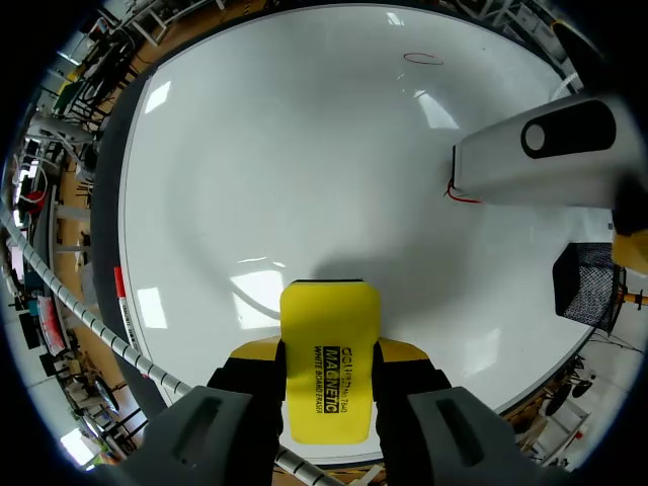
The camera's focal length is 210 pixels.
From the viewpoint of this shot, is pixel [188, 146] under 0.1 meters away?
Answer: No.
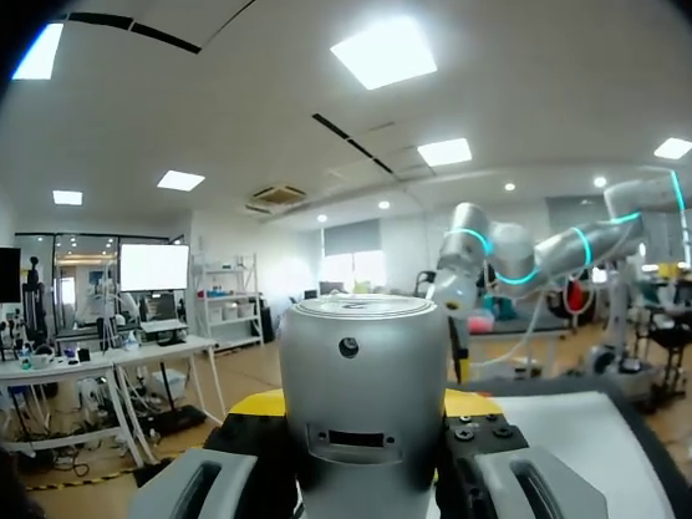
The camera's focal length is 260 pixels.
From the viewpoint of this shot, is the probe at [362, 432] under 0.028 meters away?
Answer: No.
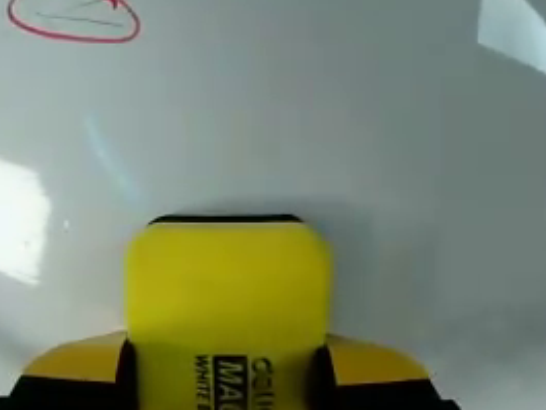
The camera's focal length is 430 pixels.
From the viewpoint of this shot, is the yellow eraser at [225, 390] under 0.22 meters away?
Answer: Yes.
